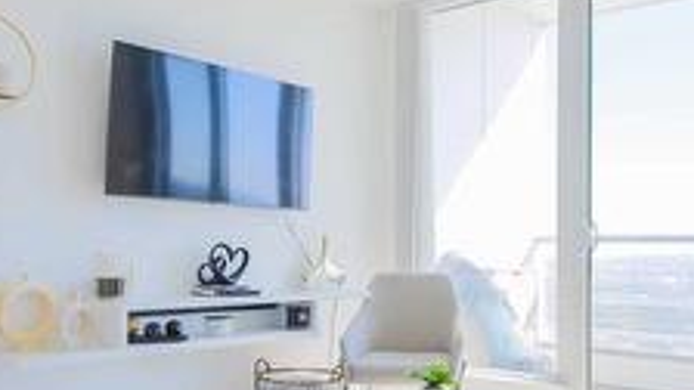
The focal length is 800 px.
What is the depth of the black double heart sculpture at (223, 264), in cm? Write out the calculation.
Edge pixels: (198, 265), (249, 265)
Actual span ≈ 24.9 cm
Apparent span = 249 − 198 = 51 px
Distance = focal length × actual span / apparent span = 800 × 24.9 / 51 = 390.6 cm
